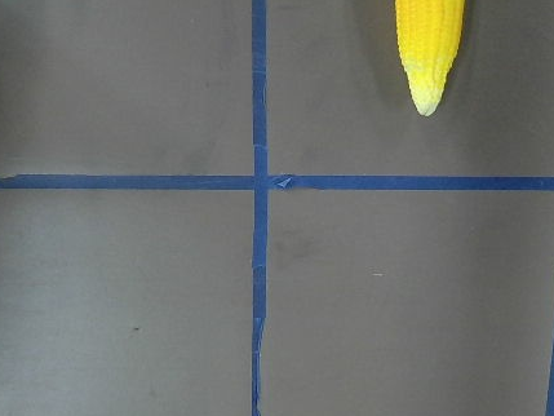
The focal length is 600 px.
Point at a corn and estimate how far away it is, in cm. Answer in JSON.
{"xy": [429, 12], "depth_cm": 38.4}
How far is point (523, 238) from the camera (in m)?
0.457
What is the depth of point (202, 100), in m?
0.423
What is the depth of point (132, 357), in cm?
45.7
